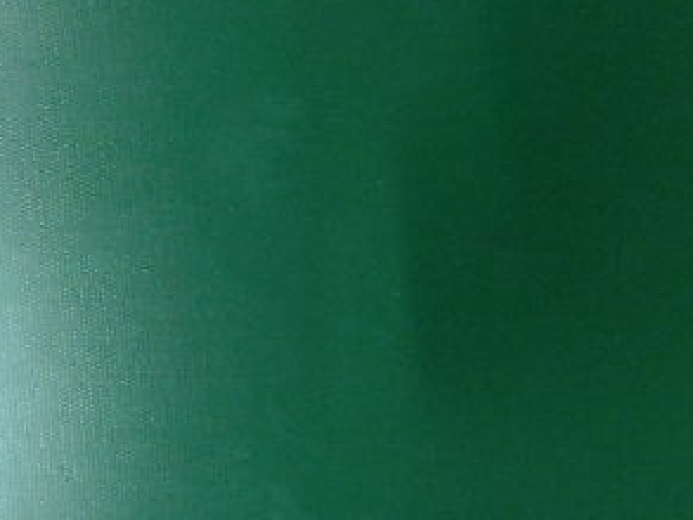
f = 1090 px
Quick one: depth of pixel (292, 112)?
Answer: 204 mm.
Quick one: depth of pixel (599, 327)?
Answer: 205 mm.
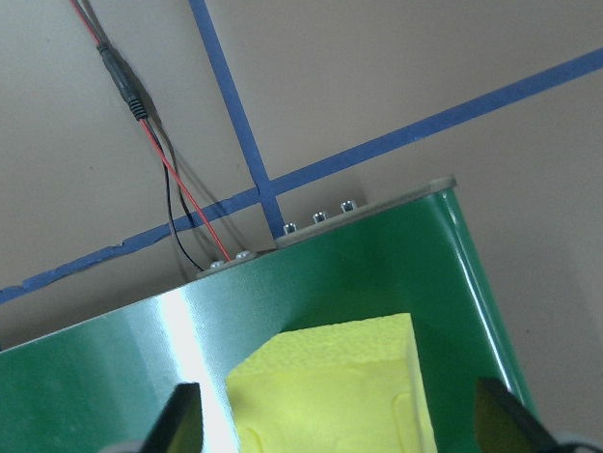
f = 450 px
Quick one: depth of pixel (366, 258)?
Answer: 191 mm.
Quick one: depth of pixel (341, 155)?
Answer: 262 mm.
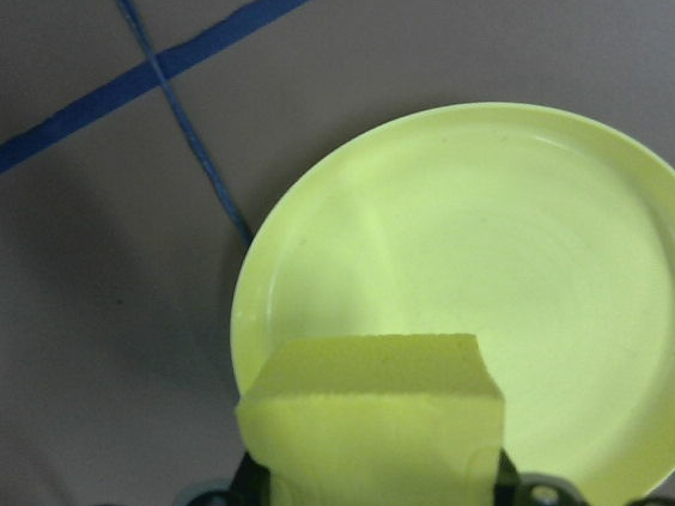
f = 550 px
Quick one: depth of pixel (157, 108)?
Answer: 214 mm.
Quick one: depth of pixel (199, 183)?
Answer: 222 mm.
